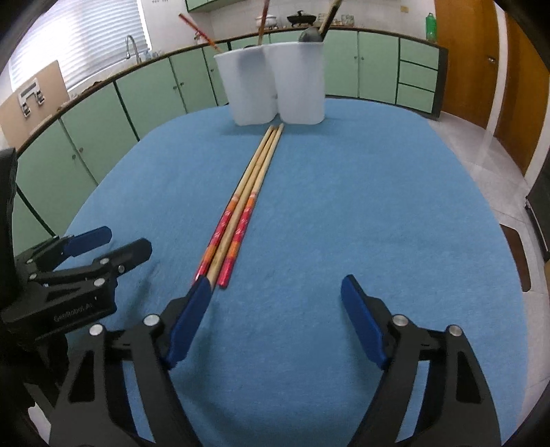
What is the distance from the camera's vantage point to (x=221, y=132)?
0.978 feet

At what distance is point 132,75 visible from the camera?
889 millimetres

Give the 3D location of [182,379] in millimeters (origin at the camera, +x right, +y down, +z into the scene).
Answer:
(-58, 96, 95)

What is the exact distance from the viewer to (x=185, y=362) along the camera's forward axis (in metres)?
0.103

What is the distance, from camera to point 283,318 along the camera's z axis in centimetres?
11.8

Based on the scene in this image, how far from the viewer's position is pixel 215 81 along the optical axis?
1.635 m

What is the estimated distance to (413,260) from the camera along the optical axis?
0.418 ft

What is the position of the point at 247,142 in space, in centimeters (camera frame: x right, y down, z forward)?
(-3.7, -10.8, 26.2)

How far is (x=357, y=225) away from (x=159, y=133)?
0.422 metres

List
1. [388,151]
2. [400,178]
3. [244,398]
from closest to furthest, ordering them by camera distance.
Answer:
[244,398], [400,178], [388,151]

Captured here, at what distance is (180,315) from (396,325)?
0.292ft

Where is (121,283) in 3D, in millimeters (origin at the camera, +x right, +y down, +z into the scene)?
(-137, 52, 145)

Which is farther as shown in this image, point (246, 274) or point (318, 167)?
point (318, 167)

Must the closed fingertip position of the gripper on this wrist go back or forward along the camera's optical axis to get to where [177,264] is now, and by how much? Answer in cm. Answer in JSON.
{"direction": "forward", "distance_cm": 2.3}

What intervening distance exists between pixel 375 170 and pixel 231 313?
0.187 metres

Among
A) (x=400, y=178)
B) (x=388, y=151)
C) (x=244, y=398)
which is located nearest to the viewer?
(x=244, y=398)

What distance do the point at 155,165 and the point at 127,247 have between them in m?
0.195

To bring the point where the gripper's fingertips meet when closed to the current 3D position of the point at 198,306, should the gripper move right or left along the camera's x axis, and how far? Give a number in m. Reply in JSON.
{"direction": "left", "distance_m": 0.040}

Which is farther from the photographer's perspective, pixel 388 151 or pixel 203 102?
pixel 203 102

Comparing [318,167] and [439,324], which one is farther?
[318,167]

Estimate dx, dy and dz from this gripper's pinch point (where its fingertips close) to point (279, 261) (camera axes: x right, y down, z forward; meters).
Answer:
(0.002, -0.011, 0.015)

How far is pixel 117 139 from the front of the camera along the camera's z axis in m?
1.003

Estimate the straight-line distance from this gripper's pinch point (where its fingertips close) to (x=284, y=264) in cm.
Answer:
1.7

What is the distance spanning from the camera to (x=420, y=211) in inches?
6.06

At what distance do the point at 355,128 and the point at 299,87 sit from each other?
96mm

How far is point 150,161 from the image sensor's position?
283 millimetres
